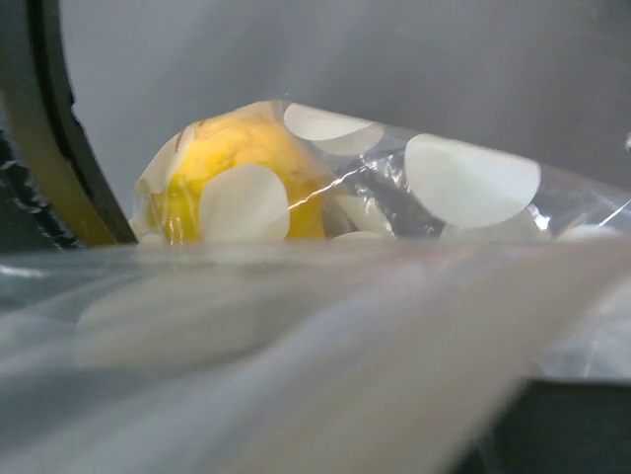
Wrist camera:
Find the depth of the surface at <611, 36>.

0.157 meters

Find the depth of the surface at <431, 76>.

0.172 meters

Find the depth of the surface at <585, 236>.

0.145 meters

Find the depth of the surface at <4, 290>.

0.081 meters

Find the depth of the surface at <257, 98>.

0.190 meters

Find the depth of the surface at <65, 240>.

0.071 meters

